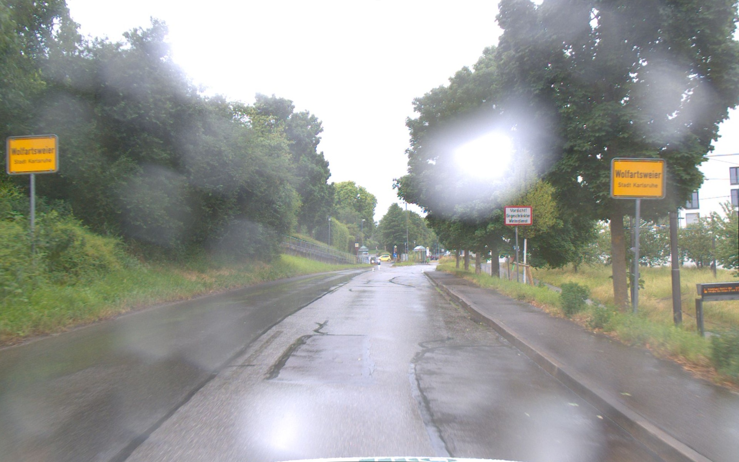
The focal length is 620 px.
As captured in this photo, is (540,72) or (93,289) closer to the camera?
(93,289)

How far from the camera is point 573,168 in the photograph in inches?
501

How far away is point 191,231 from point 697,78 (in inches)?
597

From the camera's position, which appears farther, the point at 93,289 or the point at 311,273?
the point at 311,273

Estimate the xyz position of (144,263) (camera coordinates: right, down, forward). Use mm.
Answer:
(-6327, 942, 17041)

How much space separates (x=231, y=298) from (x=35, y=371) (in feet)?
37.1

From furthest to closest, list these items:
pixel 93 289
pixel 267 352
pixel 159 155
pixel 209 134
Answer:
pixel 209 134 > pixel 159 155 > pixel 93 289 > pixel 267 352

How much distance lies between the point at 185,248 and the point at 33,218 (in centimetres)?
590

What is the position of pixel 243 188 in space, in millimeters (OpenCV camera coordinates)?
(-4997, -1409, 23558)

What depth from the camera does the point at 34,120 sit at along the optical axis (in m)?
15.8

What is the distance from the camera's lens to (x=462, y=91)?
3127 centimetres

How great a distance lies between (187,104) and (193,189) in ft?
7.72

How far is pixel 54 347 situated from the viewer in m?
8.81

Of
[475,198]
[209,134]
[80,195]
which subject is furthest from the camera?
[475,198]

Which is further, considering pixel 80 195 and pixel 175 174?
pixel 175 174

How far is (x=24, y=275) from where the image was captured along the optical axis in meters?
9.81

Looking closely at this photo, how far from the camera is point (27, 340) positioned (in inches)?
343

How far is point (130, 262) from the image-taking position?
1500cm

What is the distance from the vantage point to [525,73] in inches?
505

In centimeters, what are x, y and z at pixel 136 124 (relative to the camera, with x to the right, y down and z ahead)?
(-640, -263, 1662)

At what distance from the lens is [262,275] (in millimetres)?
25401

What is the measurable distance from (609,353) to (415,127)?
1002 inches

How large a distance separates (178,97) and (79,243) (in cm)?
621
